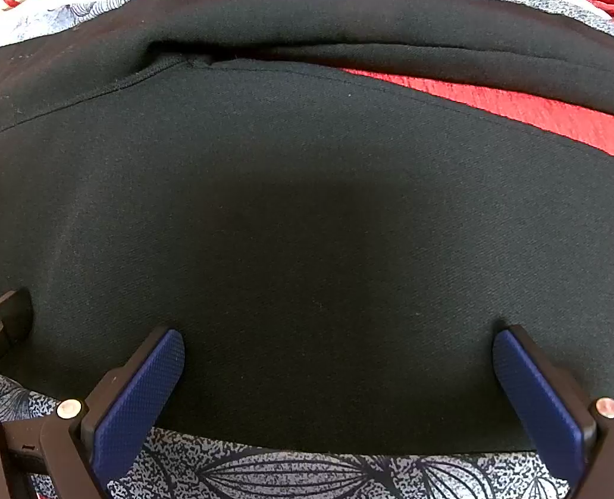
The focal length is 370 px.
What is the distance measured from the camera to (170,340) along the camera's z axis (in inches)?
4.39

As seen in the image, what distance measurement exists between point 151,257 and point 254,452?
82 mm

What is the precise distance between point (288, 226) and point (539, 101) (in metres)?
0.164

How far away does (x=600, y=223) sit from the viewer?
5.15 inches

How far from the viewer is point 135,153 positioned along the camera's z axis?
0.519 feet

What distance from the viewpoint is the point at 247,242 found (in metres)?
0.137

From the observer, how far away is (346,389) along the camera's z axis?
0.114m

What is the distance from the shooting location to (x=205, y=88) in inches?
6.73

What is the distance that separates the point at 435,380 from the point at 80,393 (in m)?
0.131

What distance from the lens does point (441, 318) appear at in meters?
0.122

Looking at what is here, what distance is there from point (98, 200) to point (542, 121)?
23.1 cm

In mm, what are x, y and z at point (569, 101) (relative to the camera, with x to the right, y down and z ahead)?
(163, -91, 172)

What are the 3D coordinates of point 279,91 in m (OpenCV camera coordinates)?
(-0.014, -0.075, 0.165)

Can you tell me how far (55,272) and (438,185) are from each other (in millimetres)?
171

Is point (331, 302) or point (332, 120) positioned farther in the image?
point (332, 120)

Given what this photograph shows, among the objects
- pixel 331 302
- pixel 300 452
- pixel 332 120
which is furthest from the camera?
pixel 332 120

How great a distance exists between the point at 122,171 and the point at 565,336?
0.667 ft

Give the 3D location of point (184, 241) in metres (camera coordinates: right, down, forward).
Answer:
(-0.048, -0.003, 0.138)

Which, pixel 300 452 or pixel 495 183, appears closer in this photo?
pixel 300 452

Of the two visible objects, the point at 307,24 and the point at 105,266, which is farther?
the point at 307,24

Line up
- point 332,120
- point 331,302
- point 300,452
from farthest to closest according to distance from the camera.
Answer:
point 332,120 → point 331,302 → point 300,452

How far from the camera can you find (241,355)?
0.121 m

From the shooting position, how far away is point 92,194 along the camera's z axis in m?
0.151
